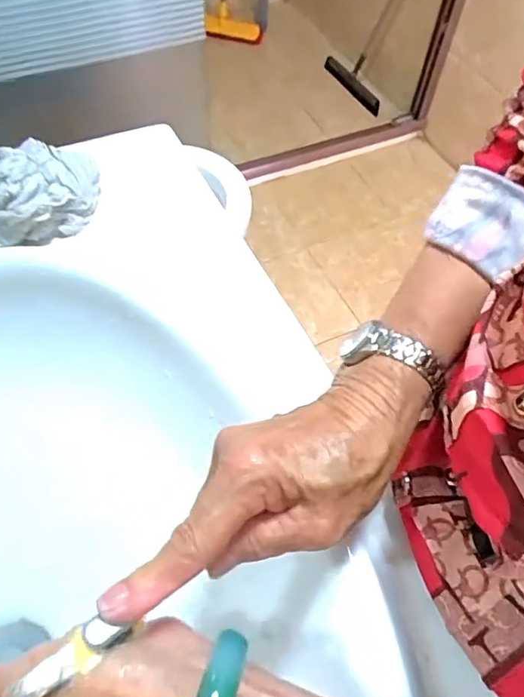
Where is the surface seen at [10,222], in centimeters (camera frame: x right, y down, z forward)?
(-19.1, -9.6, 40.3)

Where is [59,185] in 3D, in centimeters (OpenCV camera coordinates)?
(-15.9, -12.9, 41.8)

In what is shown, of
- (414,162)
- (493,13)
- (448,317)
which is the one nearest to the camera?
(448,317)

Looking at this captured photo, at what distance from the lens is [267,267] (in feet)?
4.819

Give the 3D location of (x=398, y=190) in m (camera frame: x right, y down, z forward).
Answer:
(0.426, -0.495, 1.688)

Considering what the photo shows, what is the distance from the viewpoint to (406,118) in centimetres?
172.2

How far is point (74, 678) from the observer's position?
211mm

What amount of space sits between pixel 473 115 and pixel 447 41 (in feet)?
0.753

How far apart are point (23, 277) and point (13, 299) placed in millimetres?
22

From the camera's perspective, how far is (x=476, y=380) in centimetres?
21.7

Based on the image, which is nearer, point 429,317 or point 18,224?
point 429,317

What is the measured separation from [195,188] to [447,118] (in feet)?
3.305

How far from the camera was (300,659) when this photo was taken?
1.024 feet

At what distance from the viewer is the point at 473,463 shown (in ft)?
0.714

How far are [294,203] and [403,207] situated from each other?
1.162 feet

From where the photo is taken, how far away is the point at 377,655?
28.2 cm

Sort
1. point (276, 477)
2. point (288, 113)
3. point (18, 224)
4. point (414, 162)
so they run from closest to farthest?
point (276, 477), point (18, 224), point (414, 162), point (288, 113)

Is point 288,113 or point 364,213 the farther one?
point 288,113

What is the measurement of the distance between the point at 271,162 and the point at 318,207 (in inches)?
7.77

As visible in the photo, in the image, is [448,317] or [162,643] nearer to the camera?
[162,643]

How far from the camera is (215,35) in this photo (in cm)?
198.7

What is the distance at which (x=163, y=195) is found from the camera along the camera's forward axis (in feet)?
3.299

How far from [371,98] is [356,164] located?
36.9cm
